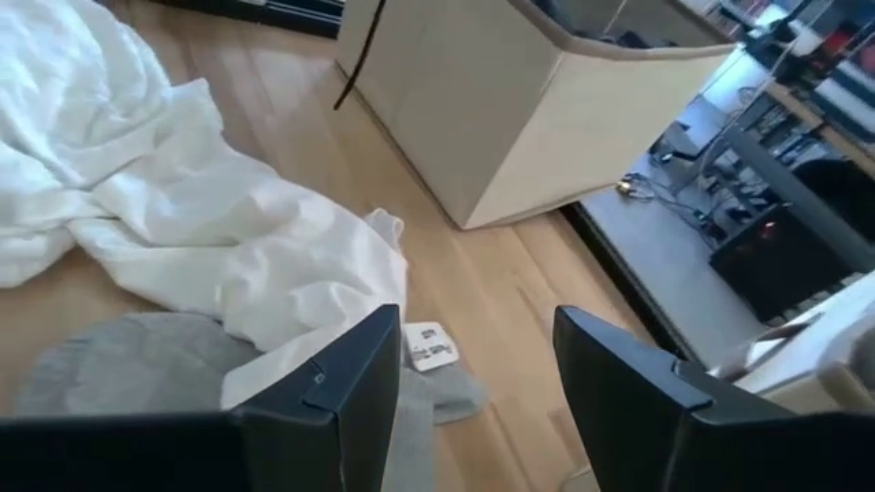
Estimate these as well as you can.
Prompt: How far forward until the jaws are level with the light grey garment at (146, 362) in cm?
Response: 9.4

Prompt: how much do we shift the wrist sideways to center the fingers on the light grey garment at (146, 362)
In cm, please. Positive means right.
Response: -16.4

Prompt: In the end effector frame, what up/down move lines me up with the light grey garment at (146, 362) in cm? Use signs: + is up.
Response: -7.9

